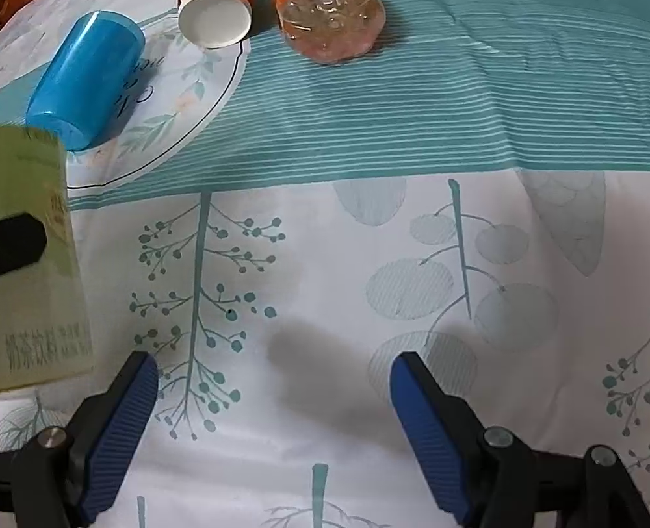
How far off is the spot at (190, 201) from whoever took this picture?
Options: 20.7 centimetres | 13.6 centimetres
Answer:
20.7 centimetres
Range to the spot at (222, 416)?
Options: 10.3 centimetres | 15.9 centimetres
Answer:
15.9 centimetres
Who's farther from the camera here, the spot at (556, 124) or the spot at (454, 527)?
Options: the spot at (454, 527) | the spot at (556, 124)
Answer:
the spot at (556, 124)
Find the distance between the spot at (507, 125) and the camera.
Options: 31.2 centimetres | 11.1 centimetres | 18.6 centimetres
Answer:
18.6 centimetres
